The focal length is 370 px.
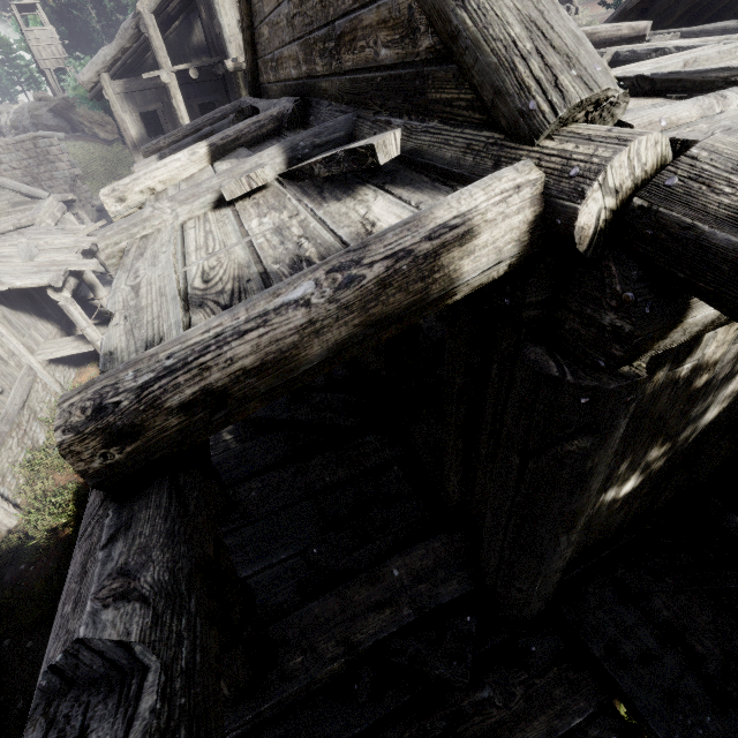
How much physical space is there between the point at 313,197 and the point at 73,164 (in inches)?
1174

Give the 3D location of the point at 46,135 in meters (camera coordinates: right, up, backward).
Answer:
(-19.17, 13.89, -21.95)

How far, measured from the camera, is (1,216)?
16781 mm

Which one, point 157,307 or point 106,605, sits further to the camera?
point 157,307

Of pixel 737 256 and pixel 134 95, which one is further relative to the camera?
pixel 134 95

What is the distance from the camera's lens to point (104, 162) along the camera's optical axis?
108 ft

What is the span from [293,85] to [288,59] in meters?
0.28

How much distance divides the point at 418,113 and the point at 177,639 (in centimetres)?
292

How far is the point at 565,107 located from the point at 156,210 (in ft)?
9.54

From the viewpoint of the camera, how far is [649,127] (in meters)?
1.59

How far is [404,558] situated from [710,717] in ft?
6.84

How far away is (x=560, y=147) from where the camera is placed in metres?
1.48

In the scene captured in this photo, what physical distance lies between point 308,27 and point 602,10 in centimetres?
5516

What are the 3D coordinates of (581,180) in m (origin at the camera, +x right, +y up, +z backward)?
(0.79, 0.70, -1.37)

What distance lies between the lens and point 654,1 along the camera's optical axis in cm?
852

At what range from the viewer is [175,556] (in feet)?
4.26

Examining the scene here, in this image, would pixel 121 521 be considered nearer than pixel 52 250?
Yes

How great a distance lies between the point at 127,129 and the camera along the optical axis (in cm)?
1562

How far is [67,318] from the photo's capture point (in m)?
14.9

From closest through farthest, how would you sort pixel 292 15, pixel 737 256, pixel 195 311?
pixel 737 256
pixel 195 311
pixel 292 15

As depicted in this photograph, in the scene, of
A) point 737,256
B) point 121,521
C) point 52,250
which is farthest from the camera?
point 52,250

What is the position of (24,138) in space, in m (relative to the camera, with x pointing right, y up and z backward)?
(-20.24, 13.53, -21.70)

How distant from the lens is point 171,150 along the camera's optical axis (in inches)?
236
